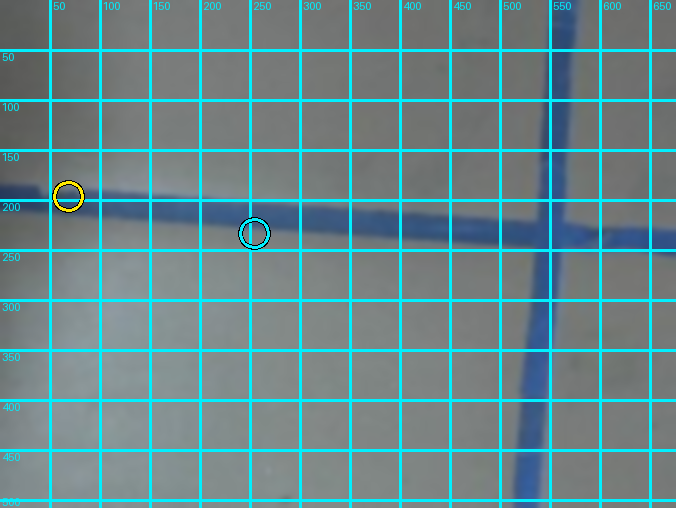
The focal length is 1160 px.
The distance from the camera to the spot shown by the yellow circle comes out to 455 mm.
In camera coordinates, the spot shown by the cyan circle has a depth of 449 mm.
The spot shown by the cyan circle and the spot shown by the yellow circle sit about 70 mm from each other.
